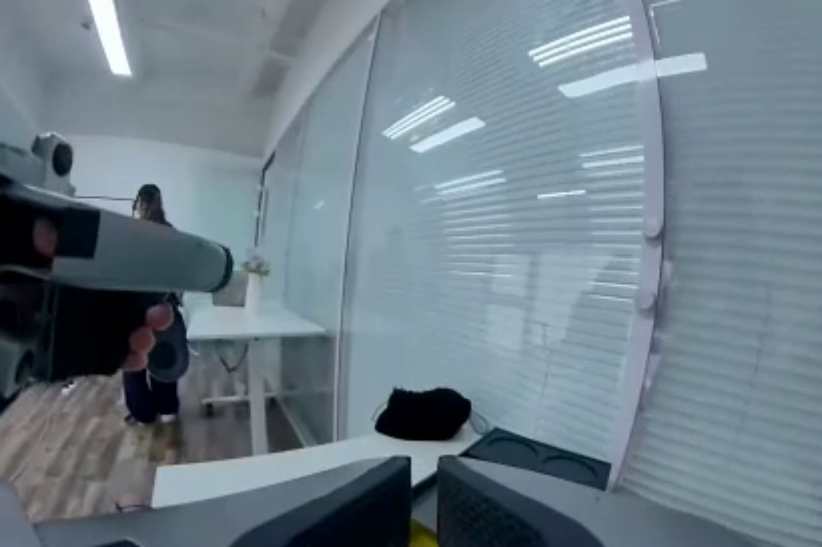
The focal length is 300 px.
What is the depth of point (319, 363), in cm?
139.3
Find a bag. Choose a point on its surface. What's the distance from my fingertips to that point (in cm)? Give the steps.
Where the fingertips would meet: at (418, 446), depth ≈ 10.7 cm
Bag: at (418, 413), depth ≈ 60.3 cm
Forward = object depth - fingertip depth = 60.3 - 10.7 = 49.6 cm
Right of the fingertips ≈ -3.3 cm
Down from the fingertips ≈ 17.4 cm
Straight-line distance = sqrt(forward^2 + right^2 + down^2) = sqrt(49.6^2 + (-3.3)^2 + 17.4^2) = 52.7 cm
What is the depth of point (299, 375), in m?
1.66
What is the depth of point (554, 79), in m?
0.52
